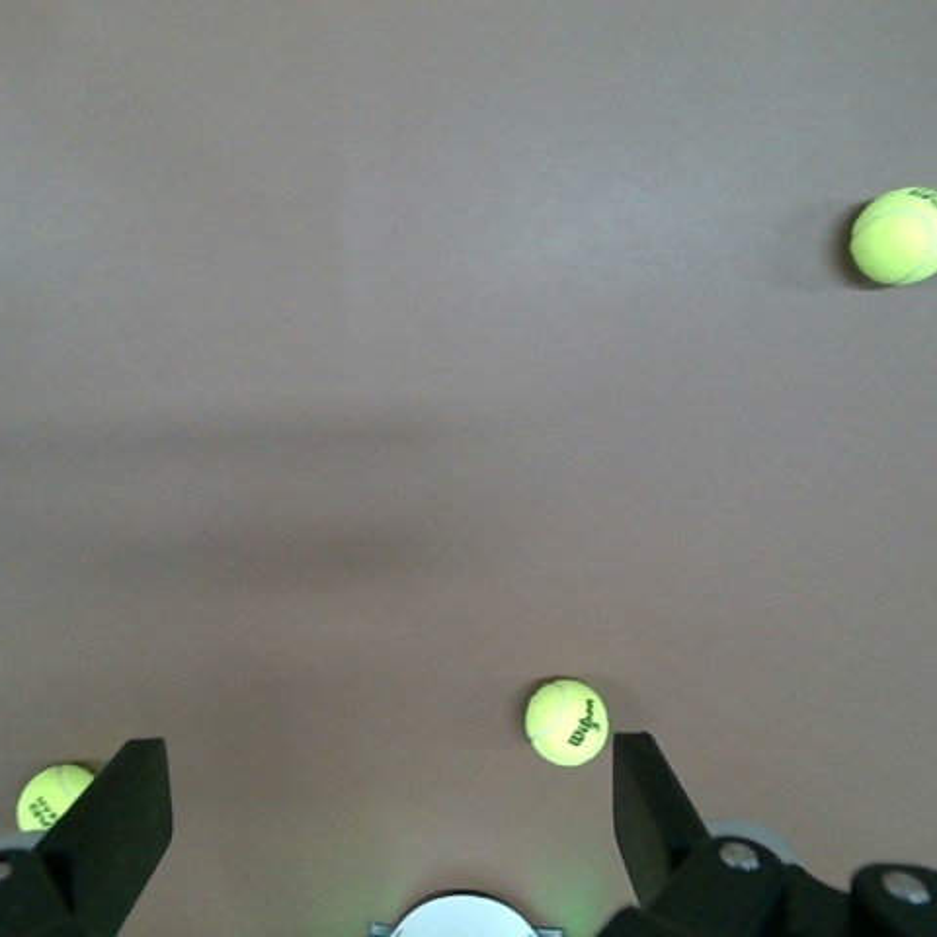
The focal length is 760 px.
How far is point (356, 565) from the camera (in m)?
0.653
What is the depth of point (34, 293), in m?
0.615
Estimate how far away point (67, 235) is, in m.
0.603
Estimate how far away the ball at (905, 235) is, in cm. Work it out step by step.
Real size ~ 6.5 cm
Edge pixels: (905, 188), (905, 284)
Apparent size = 284 - 188 = 96 px
Depth = focal length * real size / apparent size = 760 * 6.5 / 96 = 51.5 cm
